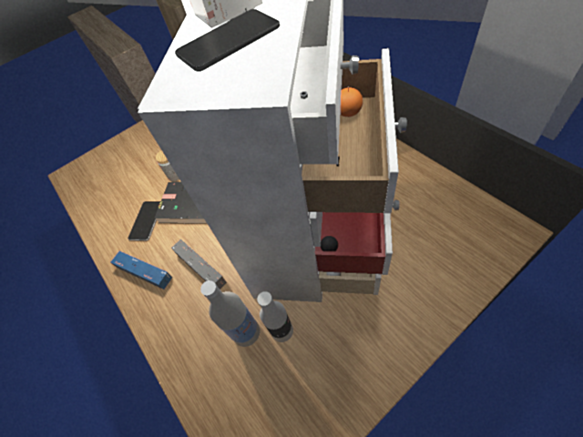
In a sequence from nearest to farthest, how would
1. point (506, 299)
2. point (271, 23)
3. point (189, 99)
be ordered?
point (189, 99) < point (271, 23) < point (506, 299)

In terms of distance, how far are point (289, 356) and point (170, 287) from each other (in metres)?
0.41

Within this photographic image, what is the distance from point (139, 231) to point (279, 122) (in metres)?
0.88

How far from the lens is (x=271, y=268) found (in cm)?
78.5

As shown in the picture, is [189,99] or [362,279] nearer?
[189,99]

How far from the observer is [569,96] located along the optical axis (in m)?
2.06

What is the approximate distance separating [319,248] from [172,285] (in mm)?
468

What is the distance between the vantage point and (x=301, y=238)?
65.6 centimetres

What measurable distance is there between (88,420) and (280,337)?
149.7 cm

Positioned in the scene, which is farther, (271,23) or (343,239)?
(343,239)

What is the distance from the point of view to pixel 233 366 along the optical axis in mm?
873

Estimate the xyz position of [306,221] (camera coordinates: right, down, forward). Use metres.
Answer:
(0.026, 0.006, 0.607)

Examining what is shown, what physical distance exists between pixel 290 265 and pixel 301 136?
36.2cm

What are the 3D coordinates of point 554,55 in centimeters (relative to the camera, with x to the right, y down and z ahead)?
(112.6, -69.7, 148.3)

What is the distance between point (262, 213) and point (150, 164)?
2.960 ft

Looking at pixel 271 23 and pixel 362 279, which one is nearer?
pixel 271 23

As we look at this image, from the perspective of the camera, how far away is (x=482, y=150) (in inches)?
38.35

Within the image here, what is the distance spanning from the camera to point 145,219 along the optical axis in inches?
46.01

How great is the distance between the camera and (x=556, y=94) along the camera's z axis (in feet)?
5.14

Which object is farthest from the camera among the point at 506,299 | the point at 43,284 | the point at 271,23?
the point at 43,284

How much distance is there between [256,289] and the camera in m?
0.90

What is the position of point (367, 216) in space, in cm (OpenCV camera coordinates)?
(19.7, -0.6, 89.7)

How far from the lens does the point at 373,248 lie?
0.84 m
